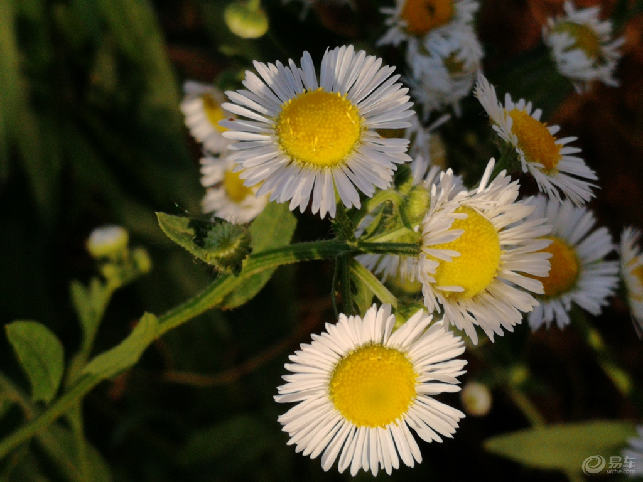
Operator: 3cm wide hole, the fleabane flower at (319, 129) pass or not
Robot: yep
Operator: How wide is the white daisy flower at (372, 391) from the gripper's point of view?
Robot: 1.7cm
Operator: Can you estimate how wide the green leaf at (562, 444) actually is?
Robot: 0.6cm
Operator: From the camera, how far is the yellow pollen disc at (470, 257)?
Robot: 7.4cm
Operator: Give the depth of the white daisy flower at (372, 391) relative to the camera.
Robot: 7.5cm
